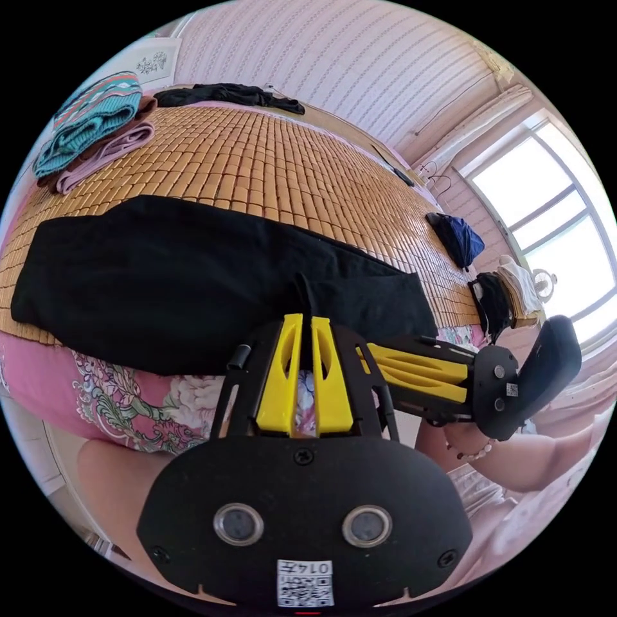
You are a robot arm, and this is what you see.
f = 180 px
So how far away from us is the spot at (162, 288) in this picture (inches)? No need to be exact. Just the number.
6
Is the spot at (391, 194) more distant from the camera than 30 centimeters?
Yes.
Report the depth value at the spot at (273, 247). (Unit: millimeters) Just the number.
227
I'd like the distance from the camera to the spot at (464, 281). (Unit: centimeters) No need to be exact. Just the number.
68
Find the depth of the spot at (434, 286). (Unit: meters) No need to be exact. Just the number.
0.46
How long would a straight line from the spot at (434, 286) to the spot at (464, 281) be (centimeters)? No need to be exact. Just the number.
44
